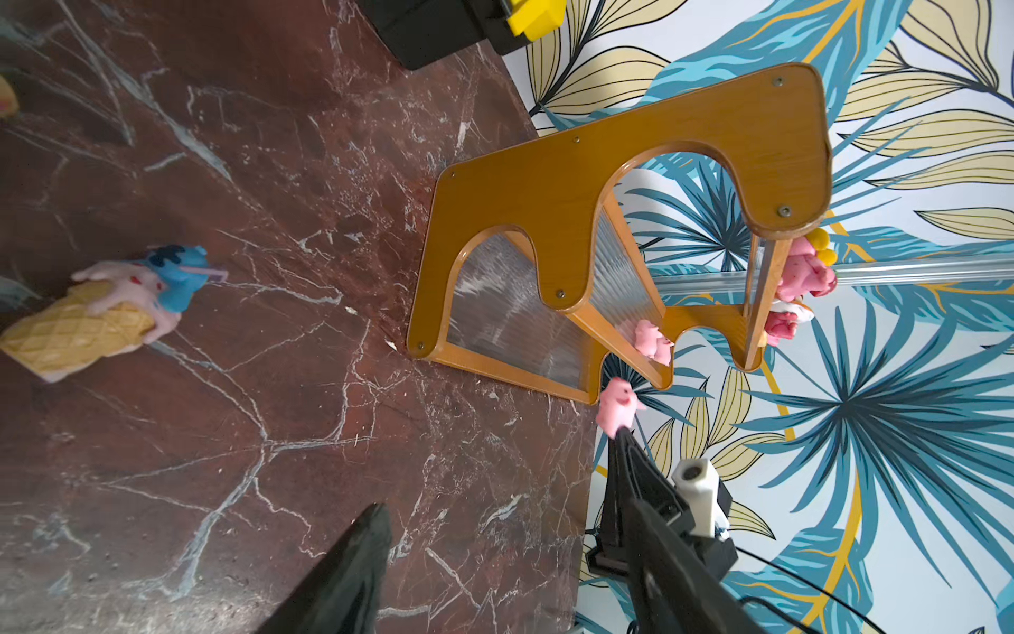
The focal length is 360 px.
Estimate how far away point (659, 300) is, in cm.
63.4
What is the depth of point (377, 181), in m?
0.312
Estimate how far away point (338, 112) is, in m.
0.282
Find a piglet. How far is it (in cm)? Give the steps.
Location: (618, 399)
Edges: (602, 428), (632, 389)
Size in pixels = √((632 - 602)² + (428 - 389)²) = 49 px
Physical size ≈ 4.1 cm
Depth = focal length · physical size / size in pixels = 360 · 4.1 / 49 = 30.1 cm
